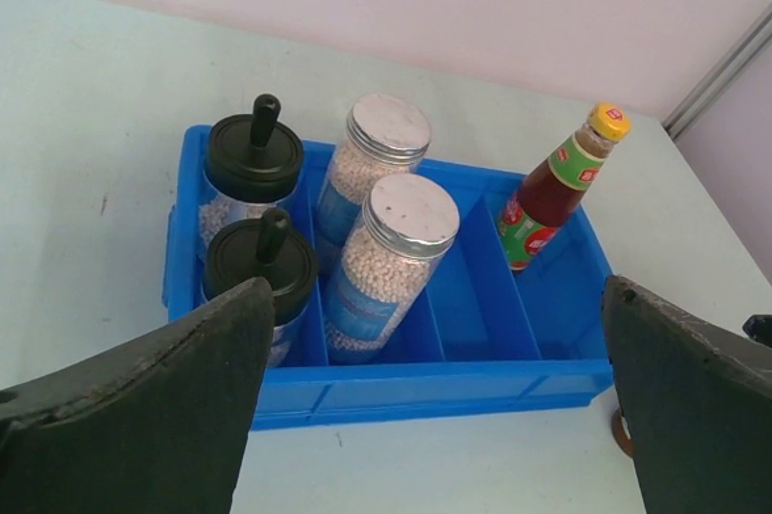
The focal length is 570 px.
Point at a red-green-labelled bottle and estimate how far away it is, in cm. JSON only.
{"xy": [542, 203], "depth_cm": 47.5}
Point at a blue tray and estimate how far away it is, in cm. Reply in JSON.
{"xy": [473, 346], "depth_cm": 47.9}
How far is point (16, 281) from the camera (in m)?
0.363
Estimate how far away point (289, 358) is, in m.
0.386
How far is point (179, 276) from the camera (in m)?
0.324
